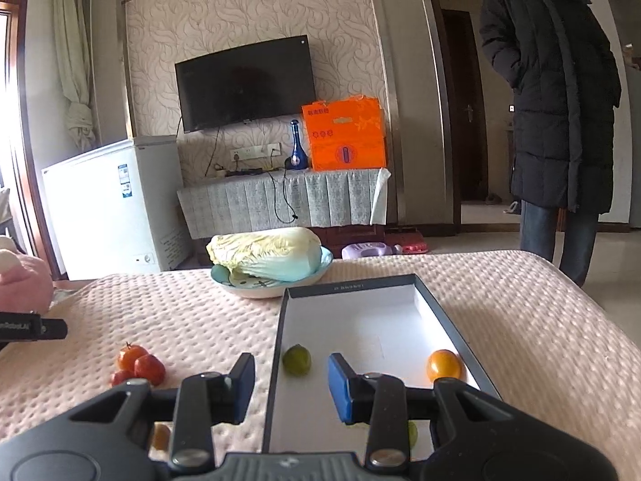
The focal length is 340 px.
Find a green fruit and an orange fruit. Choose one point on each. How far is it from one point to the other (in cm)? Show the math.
Green fruit: pixel (297, 359), depth ≈ 32.3 cm
Orange fruit: pixel (445, 365), depth ≈ 26.8 cm
Offset across the image ≈ 13.0 cm
Depth offset = 32.3 - 26.8 = 5.5 cm
Total distance = √(offset across the image² + depth offset²) = √(13.0² + 5.5²) = 14.1 cm
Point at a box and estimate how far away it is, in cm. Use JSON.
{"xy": [358, 318], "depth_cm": 41.7}
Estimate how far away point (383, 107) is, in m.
1.902
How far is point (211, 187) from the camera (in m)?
1.885
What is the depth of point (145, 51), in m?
1.921
